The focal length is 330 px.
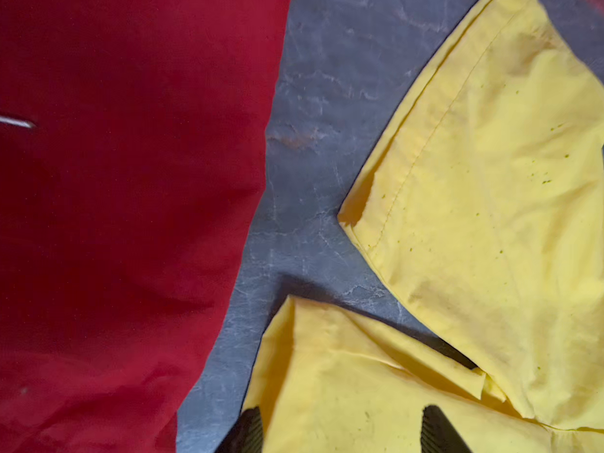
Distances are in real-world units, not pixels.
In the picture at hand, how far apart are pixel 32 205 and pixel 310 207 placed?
12.9cm

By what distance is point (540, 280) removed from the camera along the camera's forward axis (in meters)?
0.272

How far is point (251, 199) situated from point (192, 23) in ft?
0.259

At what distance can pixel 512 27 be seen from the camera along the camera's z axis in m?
0.289

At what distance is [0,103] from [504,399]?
1.118ft

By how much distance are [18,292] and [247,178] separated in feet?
0.321

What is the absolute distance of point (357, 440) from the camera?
0.185 metres

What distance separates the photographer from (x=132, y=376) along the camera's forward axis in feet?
0.447

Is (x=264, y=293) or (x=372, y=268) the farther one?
(x=372, y=268)

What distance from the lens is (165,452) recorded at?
0.144 meters

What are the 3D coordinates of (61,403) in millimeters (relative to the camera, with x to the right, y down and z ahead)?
(-85, 60, 127)

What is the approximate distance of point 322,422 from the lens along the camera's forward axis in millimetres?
182

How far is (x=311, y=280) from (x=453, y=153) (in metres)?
0.149

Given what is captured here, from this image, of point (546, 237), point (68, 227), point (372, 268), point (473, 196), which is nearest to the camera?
point (68, 227)

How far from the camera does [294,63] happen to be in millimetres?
214

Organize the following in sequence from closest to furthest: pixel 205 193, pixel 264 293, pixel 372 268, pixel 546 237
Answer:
1. pixel 205 193
2. pixel 264 293
3. pixel 372 268
4. pixel 546 237

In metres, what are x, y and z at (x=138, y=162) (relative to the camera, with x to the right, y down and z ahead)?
(-0.073, -0.027, 0.161)

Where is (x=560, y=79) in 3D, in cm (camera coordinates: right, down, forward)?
(24.2, -12.8, 28.3)

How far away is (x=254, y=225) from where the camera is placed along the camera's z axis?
19.6 cm

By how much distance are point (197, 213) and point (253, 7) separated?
9.8cm

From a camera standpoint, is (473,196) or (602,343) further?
(602,343)

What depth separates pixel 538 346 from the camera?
0.861ft

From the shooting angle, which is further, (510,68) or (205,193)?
(510,68)
